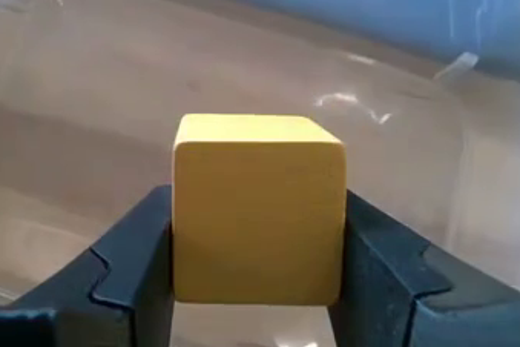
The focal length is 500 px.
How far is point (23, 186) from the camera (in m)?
0.183
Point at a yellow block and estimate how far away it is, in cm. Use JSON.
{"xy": [260, 195], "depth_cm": 8.3}
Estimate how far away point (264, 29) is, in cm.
19.2
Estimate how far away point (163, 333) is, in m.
0.090
